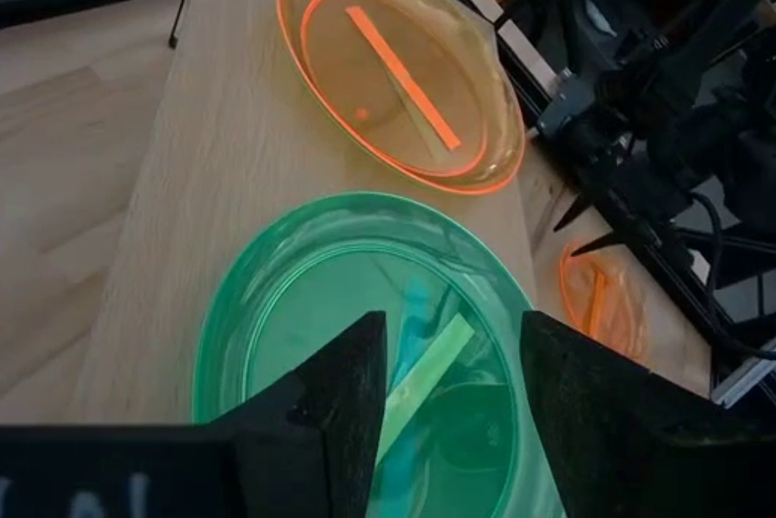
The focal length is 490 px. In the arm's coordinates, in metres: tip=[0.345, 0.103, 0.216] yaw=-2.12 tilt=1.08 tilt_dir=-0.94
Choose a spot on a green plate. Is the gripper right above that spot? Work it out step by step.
Green plate: pixel (363, 252)
Spot straight below the gripper: (312, 417)
Offset right in the image: about 0.010 m
Offset up in the image: about 0.066 m
Image right, in the arm's axes = (cos(yaw), sin(yaw)) = (cos(-2.12), sin(-2.12)) = (-0.522, -0.853)
Image up, in the arm's axes = (-sin(yaw), cos(yaw)) = (0.853, -0.522)
Move = offset right * image right + offset up * image up = 0.010 * (-0.522, -0.853) + 0.066 * (0.853, -0.522) = (0.051, -0.043) m
New position = tip + move = (0.345, 0.103) + (0.051, -0.043) = (0.396, 0.060) m
Length of the move = sqrt(0.051^2 + (-0.043)^2) = 0.067 m
Lined up (within 0.02 m)? 0.067 >= 0.02, so no
